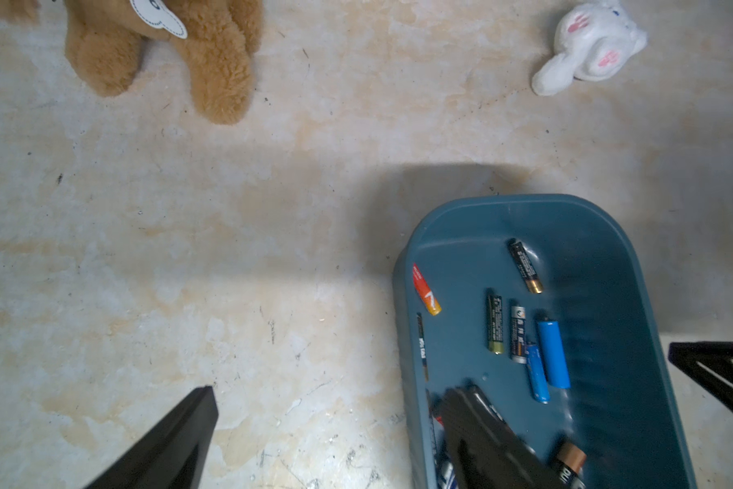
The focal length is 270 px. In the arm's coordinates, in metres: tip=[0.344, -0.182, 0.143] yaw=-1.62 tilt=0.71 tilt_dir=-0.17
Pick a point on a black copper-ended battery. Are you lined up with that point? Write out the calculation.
Black copper-ended battery: pixel (524, 265)
Where the gripper would land if it went straight down: (321, 353)
Error right in the image ~ 0.174 m
Error up in the image ~ 0.065 m
Image right, in the arm's axes = (cos(yaw), sin(yaw)) = (cos(-1.62), sin(-1.62)) = (-0.049, -0.999)
Image up, in the arm's axes = (-sin(yaw), cos(yaw)) = (0.999, -0.049)
Move = error right * image right + error up * image up = 0.174 * (-0.049, -0.999) + 0.065 * (0.999, -0.049) = (0.056, -0.177) m
New position = tip + move = (0.344, -0.182) + (0.056, -0.177) = (0.400, -0.359) m
Distance to move = sqrt(0.056**2 + (-0.177)**2) = 0.186 m
Lined up (within 0.02 m)? 0.186 >= 0.02, so no
